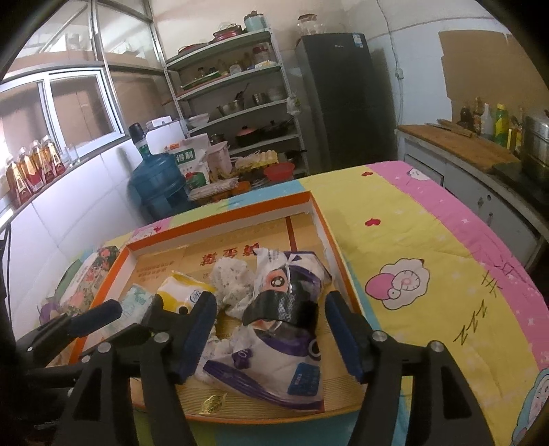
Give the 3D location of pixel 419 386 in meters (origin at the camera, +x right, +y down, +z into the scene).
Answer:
(0.057, 0.057, 0.051)

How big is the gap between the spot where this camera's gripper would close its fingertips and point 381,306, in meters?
0.087

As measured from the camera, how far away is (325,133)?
1574 millimetres

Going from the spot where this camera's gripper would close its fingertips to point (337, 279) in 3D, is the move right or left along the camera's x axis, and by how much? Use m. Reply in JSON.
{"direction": "right", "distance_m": 0.053}

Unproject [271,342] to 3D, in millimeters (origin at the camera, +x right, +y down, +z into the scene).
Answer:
(-1, 56, 105)

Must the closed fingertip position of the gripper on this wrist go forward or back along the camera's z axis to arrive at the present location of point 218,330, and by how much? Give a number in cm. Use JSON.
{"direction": "forward", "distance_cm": 3.1}

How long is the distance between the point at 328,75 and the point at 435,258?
172.6 centimetres

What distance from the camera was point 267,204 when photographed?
258 mm

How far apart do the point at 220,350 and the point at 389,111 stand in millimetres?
2079

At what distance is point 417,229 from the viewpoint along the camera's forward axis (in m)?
0.192

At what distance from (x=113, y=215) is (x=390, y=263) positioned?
1.004 m

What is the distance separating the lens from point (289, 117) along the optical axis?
186.5 centimetres

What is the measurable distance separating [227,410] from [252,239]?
7.41 inches

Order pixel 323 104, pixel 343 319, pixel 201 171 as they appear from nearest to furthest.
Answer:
1. pixel 343 319
2. pixel 201 171
3. pixel 323 104

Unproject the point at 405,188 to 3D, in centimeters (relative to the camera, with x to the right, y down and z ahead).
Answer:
(19.6, -7.5, 26.0)

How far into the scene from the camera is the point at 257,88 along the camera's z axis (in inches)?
66.26

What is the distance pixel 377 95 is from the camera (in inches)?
51.94

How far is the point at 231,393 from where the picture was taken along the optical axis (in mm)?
120

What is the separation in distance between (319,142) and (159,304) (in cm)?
205.1

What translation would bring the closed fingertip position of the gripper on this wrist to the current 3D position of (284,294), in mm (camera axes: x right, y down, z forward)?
(6, -3, -1)

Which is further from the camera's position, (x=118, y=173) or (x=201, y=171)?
(x=201, y=171)

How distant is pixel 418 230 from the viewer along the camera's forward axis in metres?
0.192

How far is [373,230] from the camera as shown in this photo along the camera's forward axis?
213 mm

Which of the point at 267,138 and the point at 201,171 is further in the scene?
the point at 267,138

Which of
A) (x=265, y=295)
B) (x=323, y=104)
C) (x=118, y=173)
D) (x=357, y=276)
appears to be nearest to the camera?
(x=265, y=295)

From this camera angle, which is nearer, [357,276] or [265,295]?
[265,295]

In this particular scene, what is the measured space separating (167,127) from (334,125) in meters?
1.355
